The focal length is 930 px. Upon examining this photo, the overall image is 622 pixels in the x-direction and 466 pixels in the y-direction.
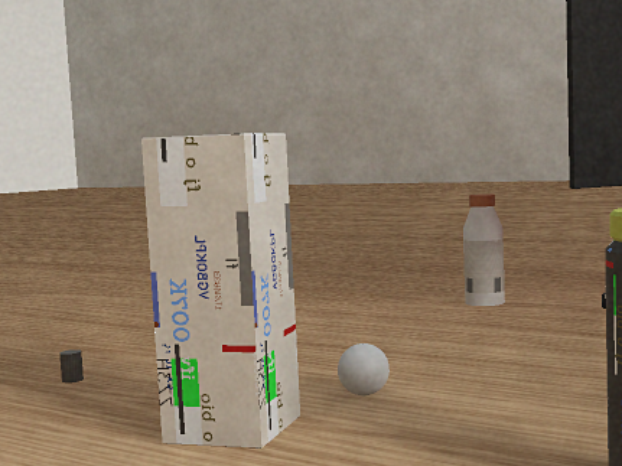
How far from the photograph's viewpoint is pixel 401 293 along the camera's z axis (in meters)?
1.195

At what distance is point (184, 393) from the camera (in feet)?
2.022

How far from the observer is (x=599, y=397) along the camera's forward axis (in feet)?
2.201

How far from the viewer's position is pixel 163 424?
0.624 meters

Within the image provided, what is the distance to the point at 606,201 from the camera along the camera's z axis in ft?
8.811

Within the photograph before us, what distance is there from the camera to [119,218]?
2.917m

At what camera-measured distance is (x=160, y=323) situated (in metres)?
0.617

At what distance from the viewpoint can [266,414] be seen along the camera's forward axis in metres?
0.610
